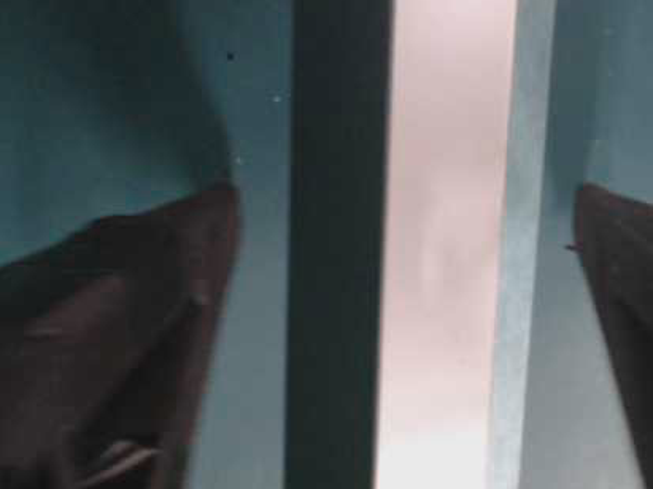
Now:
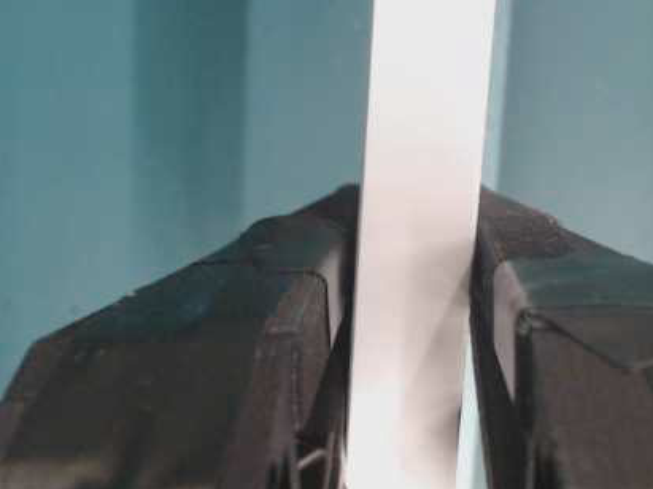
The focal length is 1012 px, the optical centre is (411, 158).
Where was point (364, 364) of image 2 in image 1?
moved
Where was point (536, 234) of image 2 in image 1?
on the gripper
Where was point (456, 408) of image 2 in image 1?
moved
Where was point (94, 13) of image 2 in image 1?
out of view
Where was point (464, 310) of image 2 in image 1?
moved
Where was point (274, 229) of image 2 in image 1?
on the gripper
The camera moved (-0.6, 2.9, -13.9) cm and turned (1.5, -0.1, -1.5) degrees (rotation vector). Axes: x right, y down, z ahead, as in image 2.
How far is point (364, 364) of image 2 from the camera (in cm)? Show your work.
In image 1: it moved, so can't triangulate
Depth by eye ≈ 13.0 cm
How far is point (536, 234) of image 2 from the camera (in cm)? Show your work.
In image 1: it moves with the camera, so can't triangulate
Depth by eye ≈ 12.1 cm
